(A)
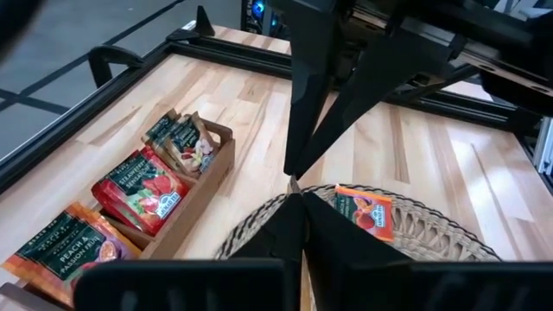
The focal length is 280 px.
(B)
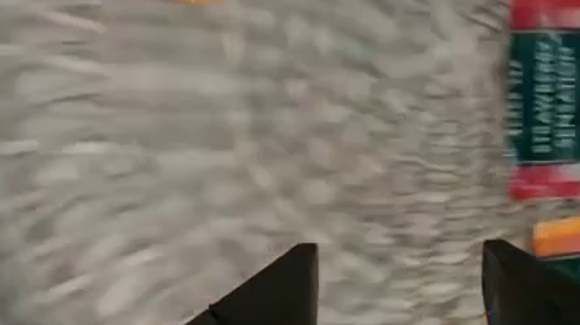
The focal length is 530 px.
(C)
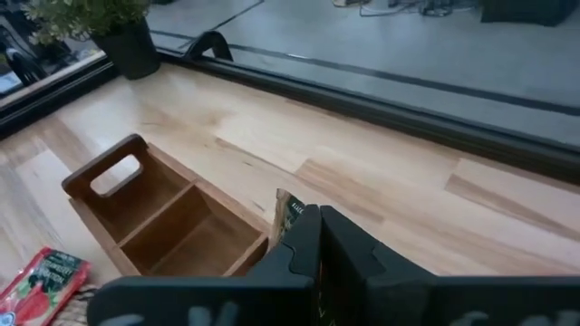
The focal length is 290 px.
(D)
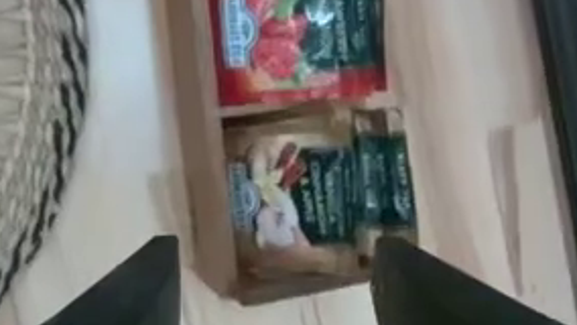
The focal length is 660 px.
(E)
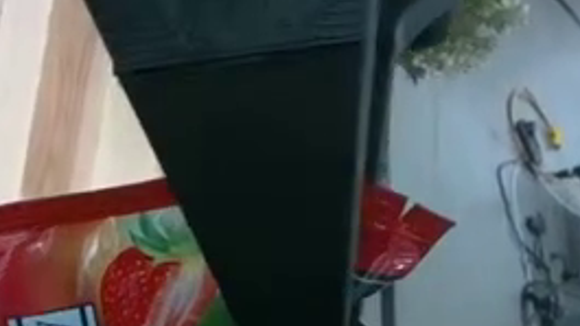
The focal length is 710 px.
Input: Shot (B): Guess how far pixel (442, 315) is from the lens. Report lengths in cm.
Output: 17.4cm
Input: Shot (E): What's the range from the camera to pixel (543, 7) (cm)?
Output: 362.9cm
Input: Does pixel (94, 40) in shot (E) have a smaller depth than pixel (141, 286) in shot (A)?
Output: No
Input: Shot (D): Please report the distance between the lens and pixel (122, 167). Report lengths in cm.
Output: 31.2cm
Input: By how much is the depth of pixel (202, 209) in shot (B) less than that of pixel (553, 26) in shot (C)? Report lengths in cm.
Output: 167.5cm
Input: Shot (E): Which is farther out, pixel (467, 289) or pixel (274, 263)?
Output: Pixel (467, 289)
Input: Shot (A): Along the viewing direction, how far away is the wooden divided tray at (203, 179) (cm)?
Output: 30.8cm
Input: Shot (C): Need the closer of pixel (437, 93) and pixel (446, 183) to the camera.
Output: Pixel (446, 183)
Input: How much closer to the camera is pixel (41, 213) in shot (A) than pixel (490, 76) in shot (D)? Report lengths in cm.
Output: 8.8cm
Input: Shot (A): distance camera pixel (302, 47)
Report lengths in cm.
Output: 11.6cm
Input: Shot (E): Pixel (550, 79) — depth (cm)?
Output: 344.9cm
